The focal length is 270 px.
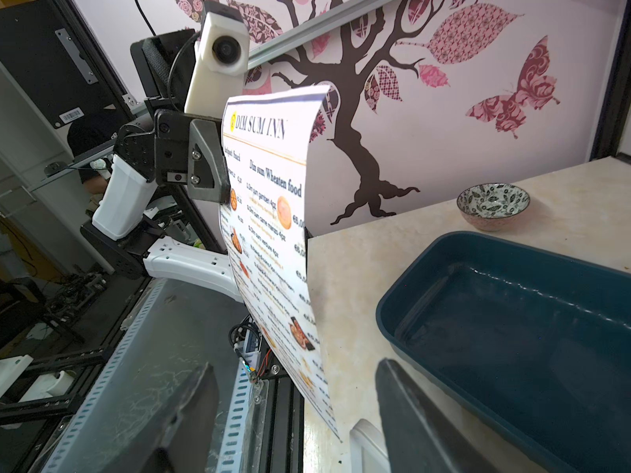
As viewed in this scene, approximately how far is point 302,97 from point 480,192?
615mm

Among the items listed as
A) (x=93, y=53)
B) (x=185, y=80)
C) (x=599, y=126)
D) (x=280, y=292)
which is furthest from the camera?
(x=599, y=126)

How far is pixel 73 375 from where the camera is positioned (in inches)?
24.65

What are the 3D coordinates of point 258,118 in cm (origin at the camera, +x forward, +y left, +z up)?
(13.4, 3.0, 5.8)

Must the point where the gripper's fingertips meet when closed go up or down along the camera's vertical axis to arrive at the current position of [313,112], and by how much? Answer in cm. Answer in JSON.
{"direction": "up", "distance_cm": 8.9}

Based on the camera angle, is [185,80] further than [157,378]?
No

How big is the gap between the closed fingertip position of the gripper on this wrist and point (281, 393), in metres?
0.405

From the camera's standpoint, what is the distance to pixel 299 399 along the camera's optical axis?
42.9 centimetres

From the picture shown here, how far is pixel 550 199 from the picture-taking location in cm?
58.3

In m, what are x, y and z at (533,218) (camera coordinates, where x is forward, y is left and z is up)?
(0.561, -0.431, 0.035)

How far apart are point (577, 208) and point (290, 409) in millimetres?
633

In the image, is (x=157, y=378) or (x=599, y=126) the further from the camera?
(x=599, y=126)

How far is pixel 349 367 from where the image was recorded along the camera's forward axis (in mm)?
446

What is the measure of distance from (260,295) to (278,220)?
0.065 metres

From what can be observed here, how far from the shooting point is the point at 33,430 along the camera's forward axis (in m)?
0.542

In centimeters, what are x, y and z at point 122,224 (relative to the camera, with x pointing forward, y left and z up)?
(41.3, 32.0, 1.9)

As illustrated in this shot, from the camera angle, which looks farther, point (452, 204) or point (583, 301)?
point (452, 204)

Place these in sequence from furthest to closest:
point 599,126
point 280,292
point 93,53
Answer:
point 599,126, point 93,53, point 280,292

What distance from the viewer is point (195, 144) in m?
0.213

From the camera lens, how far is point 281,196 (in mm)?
118

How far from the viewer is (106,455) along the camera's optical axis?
450 millimetres

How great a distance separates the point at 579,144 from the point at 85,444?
119.6 centimetres

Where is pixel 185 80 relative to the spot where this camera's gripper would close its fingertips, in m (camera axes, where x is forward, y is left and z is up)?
(0.148, 0.120, 0.189)

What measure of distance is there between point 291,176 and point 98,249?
0.498m

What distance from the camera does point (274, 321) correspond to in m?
0.163

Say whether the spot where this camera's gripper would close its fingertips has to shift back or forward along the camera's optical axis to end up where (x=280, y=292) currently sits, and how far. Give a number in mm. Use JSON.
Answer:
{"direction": "forward", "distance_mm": 44}

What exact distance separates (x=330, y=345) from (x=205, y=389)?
1.400ft
